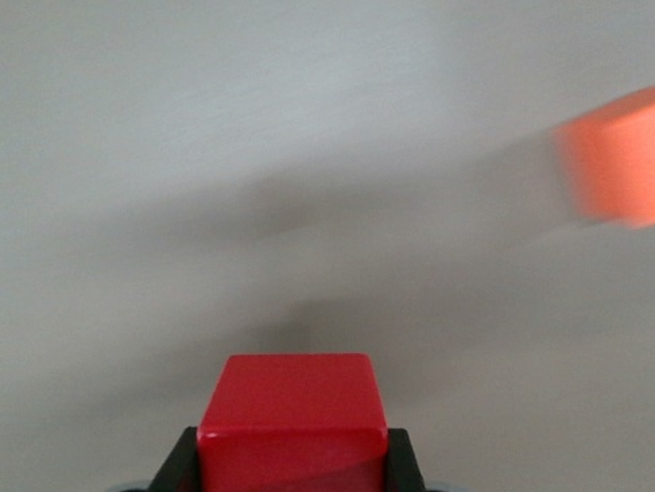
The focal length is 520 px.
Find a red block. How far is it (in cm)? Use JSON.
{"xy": [291, 433], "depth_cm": 13.7}
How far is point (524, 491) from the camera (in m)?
0.303
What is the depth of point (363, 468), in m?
0.138
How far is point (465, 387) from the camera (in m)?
0.289
